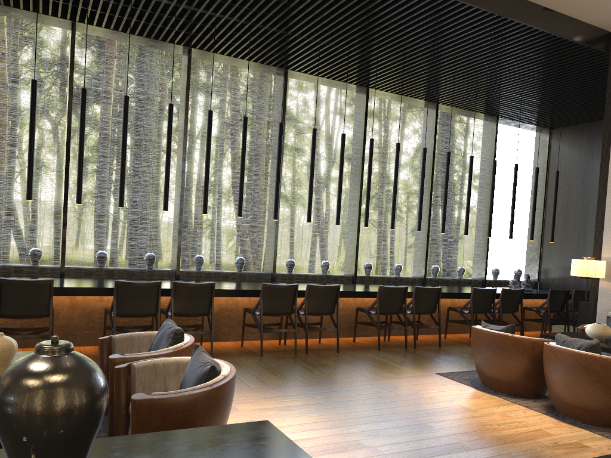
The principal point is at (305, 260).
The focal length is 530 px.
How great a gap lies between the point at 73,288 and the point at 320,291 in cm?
272

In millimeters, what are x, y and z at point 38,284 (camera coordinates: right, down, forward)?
(-2499, 229, 4943)

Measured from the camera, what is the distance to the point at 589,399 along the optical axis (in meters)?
4.16

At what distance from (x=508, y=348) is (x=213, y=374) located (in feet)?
10.2

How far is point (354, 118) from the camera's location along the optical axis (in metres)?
8.78

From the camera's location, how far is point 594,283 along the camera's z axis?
6698 millimetres

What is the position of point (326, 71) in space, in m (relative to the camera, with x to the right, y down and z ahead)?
(0.31, -2.88, 8.08)

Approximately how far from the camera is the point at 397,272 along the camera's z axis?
947 centimetres

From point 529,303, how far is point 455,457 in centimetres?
644

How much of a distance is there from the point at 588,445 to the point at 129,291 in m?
4.23

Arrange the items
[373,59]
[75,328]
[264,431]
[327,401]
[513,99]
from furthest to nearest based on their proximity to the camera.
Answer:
[513,99], [373,59], [75,328], [327,401], [264,431]

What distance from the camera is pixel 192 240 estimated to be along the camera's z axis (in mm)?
20765

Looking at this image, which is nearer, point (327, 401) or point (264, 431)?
point (264, 431)

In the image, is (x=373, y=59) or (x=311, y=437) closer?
(x=311, y=437)

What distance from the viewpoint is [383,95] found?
29.9 feet

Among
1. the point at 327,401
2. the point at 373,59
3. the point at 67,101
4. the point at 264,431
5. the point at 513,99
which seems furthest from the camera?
the point at 513,99

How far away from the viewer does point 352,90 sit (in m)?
8.96

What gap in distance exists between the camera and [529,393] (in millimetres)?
4914

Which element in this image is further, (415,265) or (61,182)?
(415,265)

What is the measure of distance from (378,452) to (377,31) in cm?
512

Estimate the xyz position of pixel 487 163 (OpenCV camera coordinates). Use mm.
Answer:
(3558, -1898, 10310)

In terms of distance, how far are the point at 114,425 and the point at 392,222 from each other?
5334mm

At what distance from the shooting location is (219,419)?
8.90ft
